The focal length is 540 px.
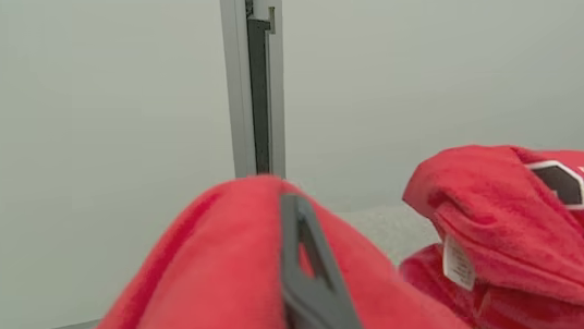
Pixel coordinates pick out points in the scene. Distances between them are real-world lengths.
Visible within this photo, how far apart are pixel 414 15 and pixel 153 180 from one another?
415 mm

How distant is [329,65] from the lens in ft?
2.376

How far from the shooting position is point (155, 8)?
63.6 centimetres

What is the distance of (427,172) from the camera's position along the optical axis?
0.288 m

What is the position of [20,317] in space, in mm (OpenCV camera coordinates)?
(-388, 219, 737)

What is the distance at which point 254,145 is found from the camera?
754mm

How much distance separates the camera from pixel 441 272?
0.335 meters

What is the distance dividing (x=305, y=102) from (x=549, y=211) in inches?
19.56

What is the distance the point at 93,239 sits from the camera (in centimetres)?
72.4

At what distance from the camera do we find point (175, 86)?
67.8 centimetres

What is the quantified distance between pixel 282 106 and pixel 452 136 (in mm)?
274

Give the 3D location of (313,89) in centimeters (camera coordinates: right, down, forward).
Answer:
(2.8, -10.0, 73.1)

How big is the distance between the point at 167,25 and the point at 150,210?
0.825 ft

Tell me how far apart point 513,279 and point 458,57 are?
572mm

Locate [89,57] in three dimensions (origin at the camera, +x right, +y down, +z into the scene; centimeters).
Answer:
(-24.2, -12.7, 63.5)

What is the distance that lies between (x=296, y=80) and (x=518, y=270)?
1.662ft

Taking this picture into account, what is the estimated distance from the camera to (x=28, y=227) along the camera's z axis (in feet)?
2.269

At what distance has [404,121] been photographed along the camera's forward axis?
0.788 metres
